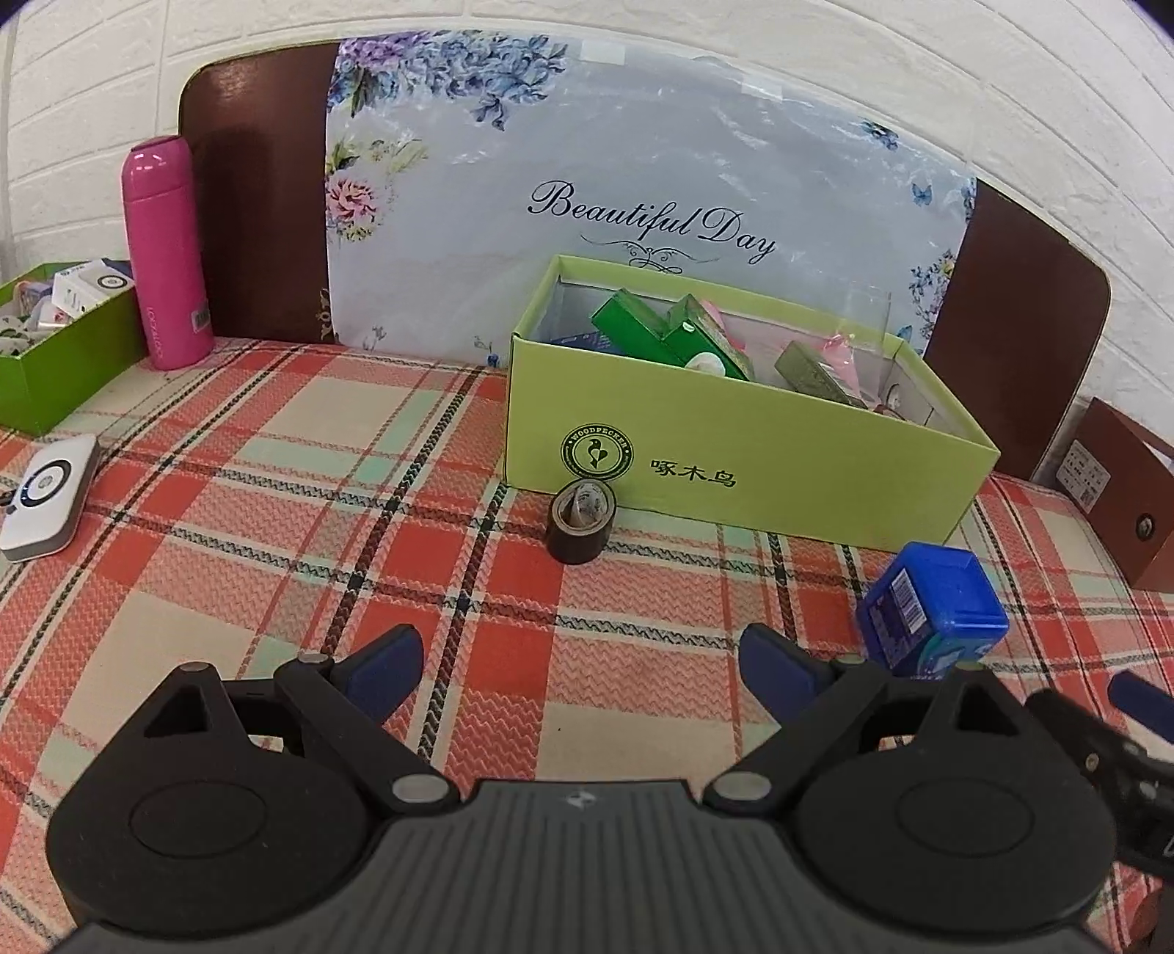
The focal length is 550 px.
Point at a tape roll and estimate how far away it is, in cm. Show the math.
Position in the image: (580, 518)
Opposite edges: (548, 513), (610, 529)
Size in the image = √((610 − 548)² + (529 − 513)²) = 64 px
Physical size ≈ 3.0 cm
Depth = focal length × physical size ÷ size in the image = 550 × 3.0 ÷ 64 = 25.8 cm
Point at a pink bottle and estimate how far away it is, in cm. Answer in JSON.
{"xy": [181, 273], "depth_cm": 32.4}
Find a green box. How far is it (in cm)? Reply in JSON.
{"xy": [682, 442], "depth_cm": 26.6}
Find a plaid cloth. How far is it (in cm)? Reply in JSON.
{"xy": [283, 498], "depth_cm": 26.2}
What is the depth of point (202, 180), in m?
0.32
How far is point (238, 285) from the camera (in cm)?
38.1
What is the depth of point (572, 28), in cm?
27.4
